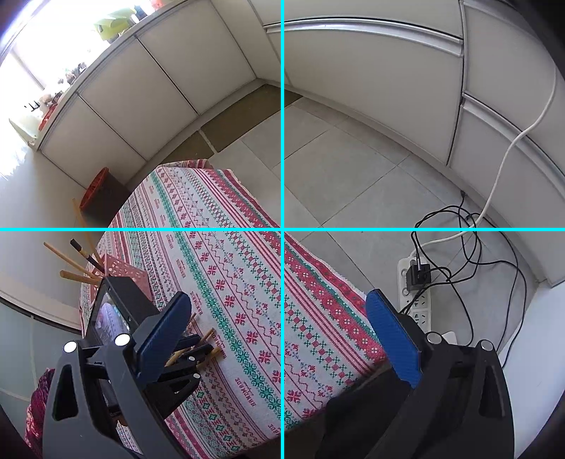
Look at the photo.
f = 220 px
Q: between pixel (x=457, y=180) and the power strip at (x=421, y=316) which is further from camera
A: pixel (x=457, y=180)
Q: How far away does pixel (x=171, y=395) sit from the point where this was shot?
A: around 5.4 in
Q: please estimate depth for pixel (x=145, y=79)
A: around 28.6 in
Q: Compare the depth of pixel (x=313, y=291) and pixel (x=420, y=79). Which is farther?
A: pixel (x=420, y=79)
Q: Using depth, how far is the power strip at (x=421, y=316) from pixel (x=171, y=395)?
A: around 17.3 in
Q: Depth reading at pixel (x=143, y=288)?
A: around 12.6 in
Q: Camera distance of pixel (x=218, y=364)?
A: around 9.2 in
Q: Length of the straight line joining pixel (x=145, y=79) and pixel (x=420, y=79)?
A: around 45.1 in
